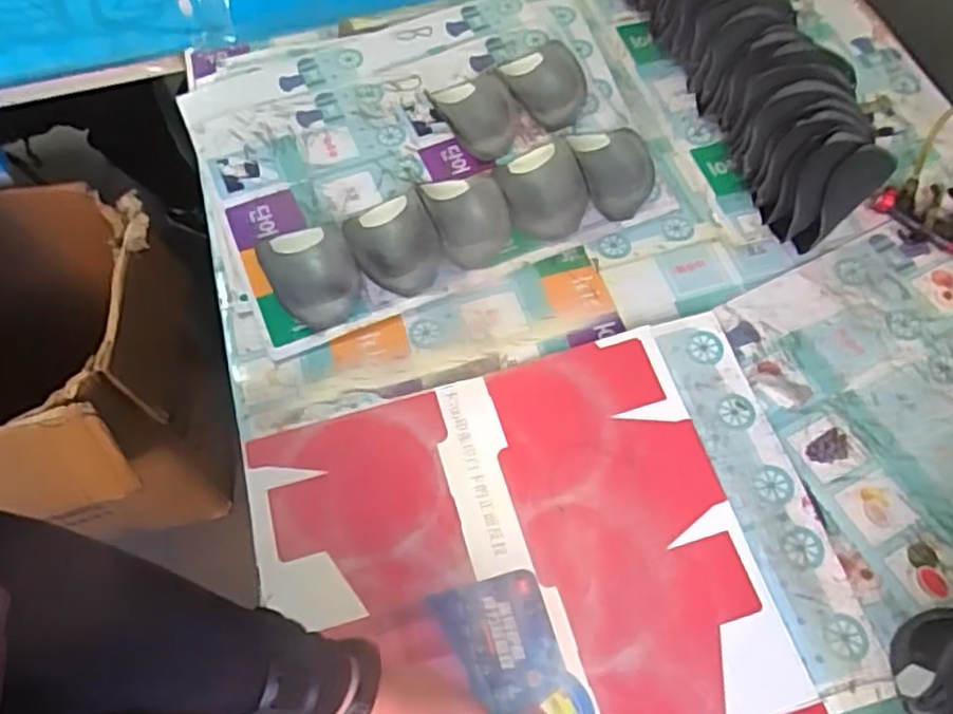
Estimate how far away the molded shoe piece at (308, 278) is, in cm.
85.5
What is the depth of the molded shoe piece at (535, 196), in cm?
90.4
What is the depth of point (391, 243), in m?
0.852
